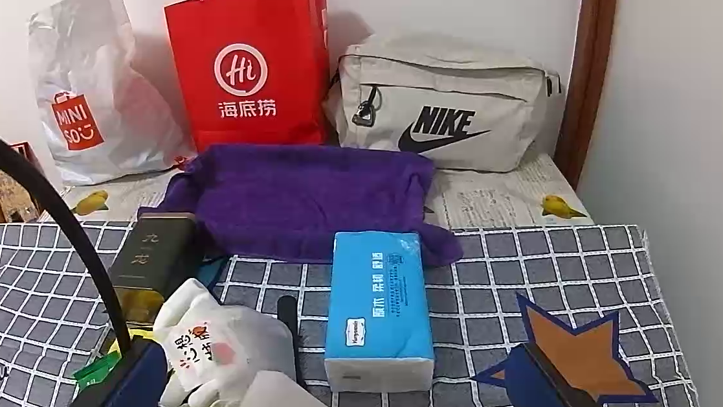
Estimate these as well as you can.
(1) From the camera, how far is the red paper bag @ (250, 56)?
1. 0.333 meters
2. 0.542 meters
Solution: 2
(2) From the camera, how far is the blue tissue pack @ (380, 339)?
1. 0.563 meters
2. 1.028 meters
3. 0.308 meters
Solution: 3
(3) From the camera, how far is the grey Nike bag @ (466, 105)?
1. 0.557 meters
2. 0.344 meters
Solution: 1
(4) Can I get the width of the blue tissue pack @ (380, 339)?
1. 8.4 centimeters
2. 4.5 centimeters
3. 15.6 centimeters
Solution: 1
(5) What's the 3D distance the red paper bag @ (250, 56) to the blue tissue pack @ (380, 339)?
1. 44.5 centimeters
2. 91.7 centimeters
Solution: 1
